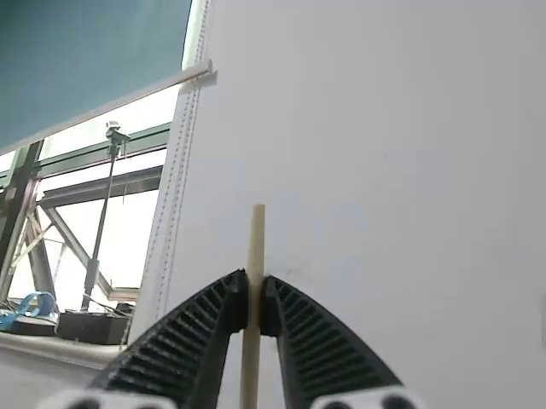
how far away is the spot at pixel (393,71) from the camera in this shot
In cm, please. Around 51.9 cm
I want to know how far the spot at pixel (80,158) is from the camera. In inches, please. Around 41.5 in
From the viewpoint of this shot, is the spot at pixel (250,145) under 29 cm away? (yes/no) No
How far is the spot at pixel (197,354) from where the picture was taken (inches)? Around 3.5 in
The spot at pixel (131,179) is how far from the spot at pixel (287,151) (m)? Around 0.494 m
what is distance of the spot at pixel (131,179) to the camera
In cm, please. Around 91.4 cm
